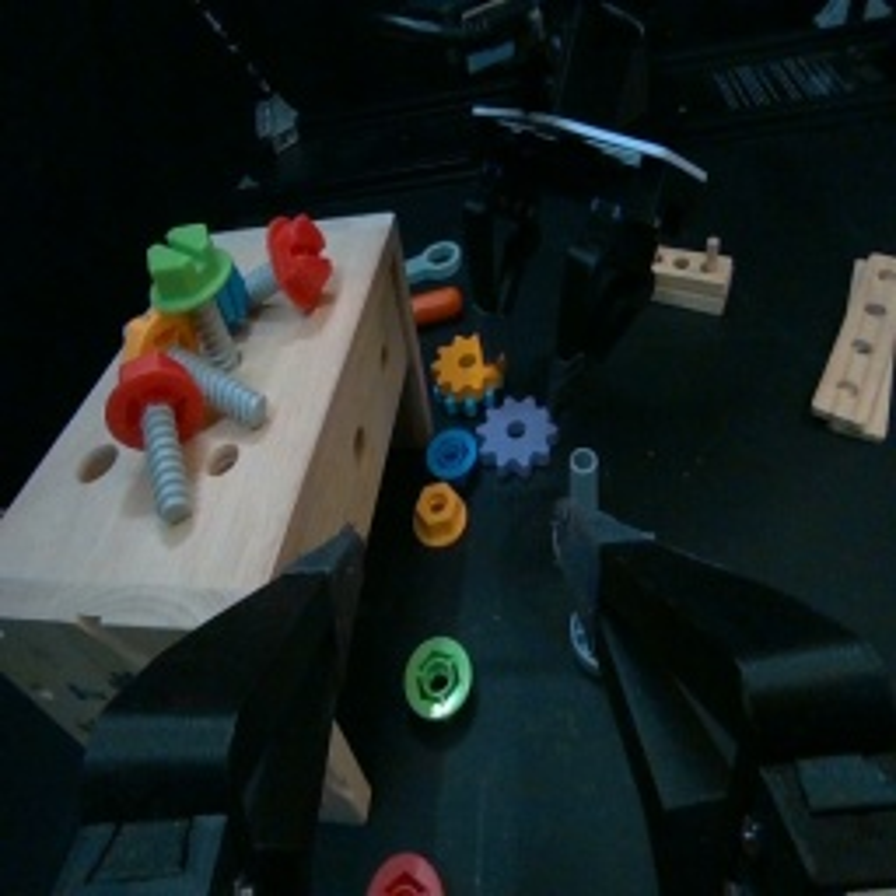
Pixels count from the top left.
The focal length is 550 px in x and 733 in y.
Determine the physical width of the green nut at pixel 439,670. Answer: About 3.2 centimetres
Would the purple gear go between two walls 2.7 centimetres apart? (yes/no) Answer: No
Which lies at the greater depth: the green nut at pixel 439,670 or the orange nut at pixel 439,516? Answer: The orange nut
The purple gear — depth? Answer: About 38.2 centimetres
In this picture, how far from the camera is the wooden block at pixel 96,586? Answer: About 18.4 centimetres
